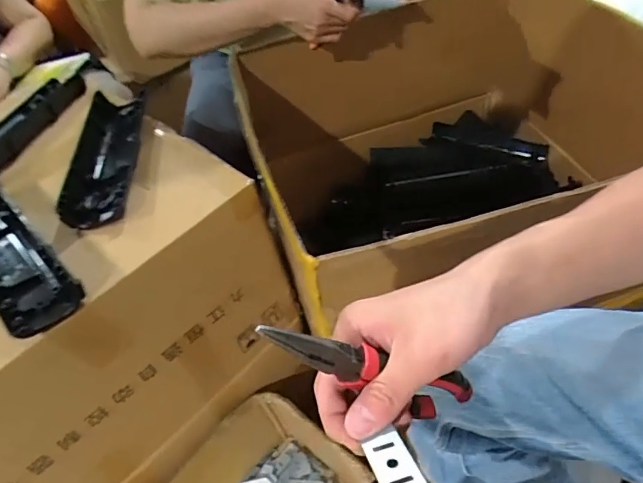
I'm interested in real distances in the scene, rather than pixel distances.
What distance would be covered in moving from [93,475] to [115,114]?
0.461 m

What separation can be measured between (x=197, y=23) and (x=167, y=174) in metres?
0.318

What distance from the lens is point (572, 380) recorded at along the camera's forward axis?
0.389 metres

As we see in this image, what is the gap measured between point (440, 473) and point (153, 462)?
0.370 meters

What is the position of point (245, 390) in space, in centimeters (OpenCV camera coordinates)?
(-11.2, 21.9, 70.0)

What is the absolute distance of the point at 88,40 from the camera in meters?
1.521

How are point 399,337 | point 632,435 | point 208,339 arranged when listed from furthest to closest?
point 208,339
point 632,435
point 399,337

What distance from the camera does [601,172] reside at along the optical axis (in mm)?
864

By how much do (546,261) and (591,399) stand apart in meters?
0.165

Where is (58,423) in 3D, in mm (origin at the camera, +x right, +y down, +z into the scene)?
(-271, 188, 491)

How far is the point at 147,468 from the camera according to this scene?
62.1 centimetres

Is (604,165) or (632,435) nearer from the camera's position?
(632,435)

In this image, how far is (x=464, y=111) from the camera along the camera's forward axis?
1.043m

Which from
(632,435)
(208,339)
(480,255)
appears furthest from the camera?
(208,339)

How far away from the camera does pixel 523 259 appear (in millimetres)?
290

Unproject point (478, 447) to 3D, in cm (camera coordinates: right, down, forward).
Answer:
(15.0, 19.8, 45.7)

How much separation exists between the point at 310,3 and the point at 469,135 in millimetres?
500

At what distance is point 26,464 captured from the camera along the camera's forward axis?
0.482 meters

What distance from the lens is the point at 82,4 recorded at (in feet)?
4.417

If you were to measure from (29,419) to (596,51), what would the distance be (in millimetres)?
884

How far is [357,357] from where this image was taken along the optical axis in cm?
25.4

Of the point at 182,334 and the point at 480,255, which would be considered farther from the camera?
the point at 182,334

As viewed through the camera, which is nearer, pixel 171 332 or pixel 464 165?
pixel 171 332
